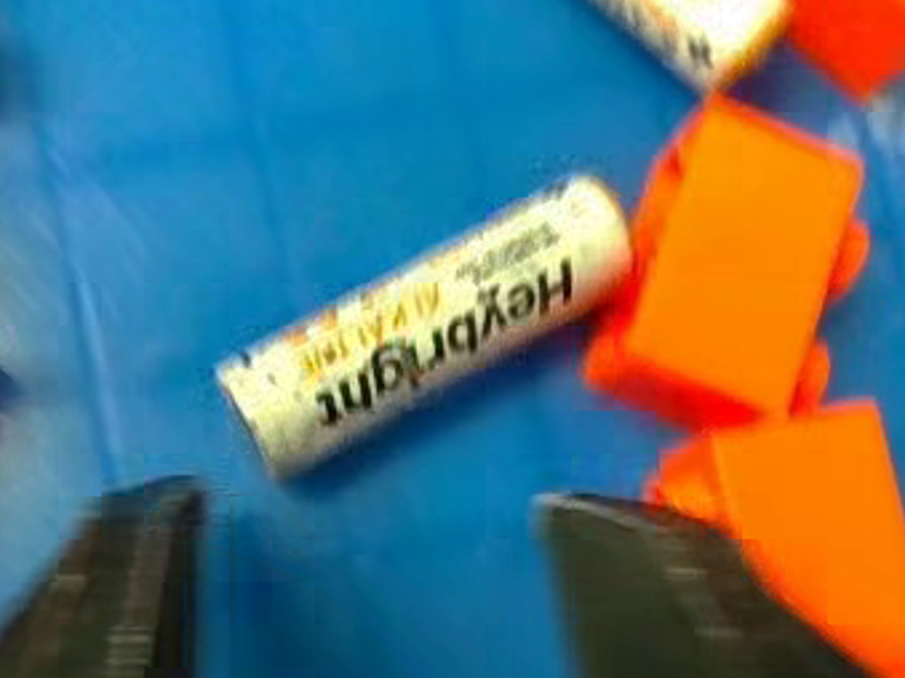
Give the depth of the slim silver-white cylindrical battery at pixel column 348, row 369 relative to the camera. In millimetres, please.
109 mm
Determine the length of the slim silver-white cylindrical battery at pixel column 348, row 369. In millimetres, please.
47 mm
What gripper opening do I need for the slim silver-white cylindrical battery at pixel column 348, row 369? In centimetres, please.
1.3 cm
